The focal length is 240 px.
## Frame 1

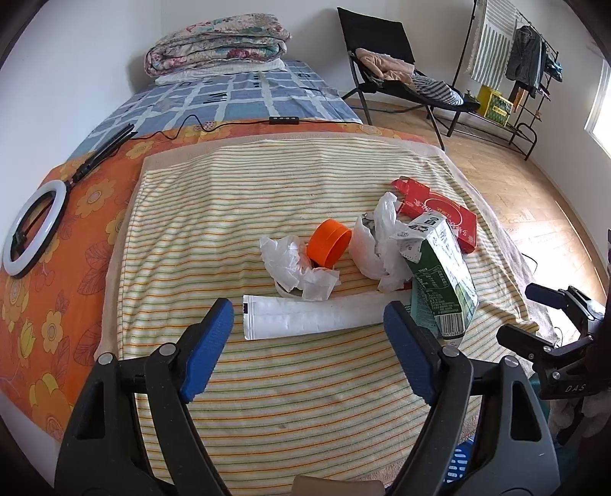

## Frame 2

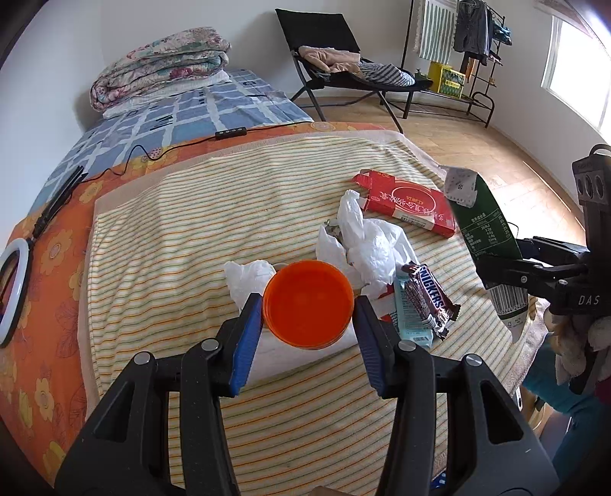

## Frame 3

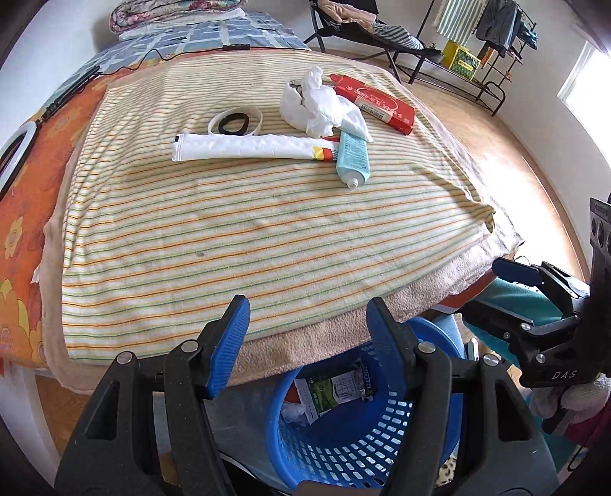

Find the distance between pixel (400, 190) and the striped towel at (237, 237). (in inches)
7.1 inches
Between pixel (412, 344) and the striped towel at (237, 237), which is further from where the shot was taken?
the striped towel at (237, 237)
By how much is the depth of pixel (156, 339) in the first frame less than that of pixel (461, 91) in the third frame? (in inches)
63.5 inches
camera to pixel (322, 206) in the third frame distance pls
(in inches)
8.3 inches
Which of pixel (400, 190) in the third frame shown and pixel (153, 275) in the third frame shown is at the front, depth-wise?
pixel (153, 275) in the third frame shown
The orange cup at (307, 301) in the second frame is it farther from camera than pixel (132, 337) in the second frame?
no
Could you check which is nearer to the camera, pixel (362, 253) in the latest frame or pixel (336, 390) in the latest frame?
pixel (362, 253) in the latest frame
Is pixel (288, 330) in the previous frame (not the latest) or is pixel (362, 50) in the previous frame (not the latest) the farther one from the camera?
pixel (362, 50) in the previous frame (not the latest)
